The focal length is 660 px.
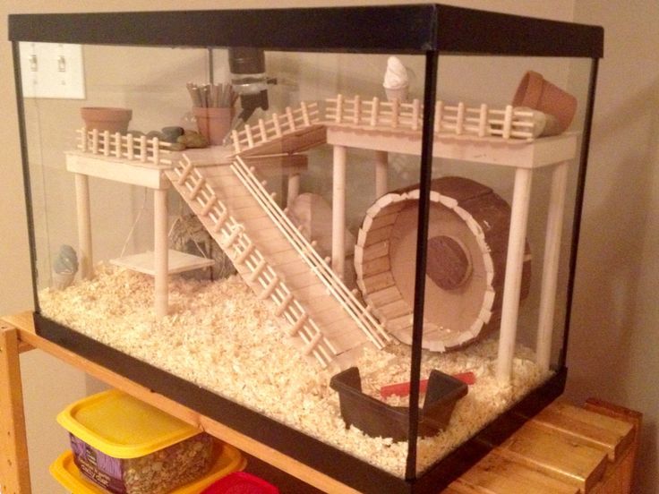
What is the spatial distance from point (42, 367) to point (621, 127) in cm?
128

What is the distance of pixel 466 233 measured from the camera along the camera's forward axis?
2.66 feet

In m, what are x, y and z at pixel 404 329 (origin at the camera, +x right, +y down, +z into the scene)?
(0.09, 0.10, 0.78)

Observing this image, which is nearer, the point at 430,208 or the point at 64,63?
the point at 430,208

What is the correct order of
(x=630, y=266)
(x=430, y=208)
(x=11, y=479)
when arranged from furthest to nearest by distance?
(x=11, y=479), (x=630, y=266), (x=430, y=208)

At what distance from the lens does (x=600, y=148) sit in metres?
1.06

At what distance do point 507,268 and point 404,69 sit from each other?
0.95ft

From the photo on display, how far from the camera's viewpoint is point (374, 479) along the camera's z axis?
0.72m

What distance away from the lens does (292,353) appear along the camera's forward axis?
35.4 inches

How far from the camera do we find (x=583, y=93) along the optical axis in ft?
2.92

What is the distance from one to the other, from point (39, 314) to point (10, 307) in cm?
29

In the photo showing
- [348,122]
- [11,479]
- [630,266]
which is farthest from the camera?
[11,479]

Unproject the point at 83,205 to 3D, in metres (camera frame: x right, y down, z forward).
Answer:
(-0.44, -0.08, 1.19)

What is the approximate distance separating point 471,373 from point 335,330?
0.19 m

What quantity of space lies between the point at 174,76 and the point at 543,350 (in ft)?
2.26

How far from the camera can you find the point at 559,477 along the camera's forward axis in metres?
0.78

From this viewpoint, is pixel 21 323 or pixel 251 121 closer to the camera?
pixel 251 121

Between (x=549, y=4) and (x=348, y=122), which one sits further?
(x=549, y=4)

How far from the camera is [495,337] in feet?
2.82

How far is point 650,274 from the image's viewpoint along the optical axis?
3.30ft

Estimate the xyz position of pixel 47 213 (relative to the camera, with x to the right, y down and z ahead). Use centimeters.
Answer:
(-52, -6, 120)

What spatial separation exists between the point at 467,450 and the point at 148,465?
0.55m

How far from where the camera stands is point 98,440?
1052mm
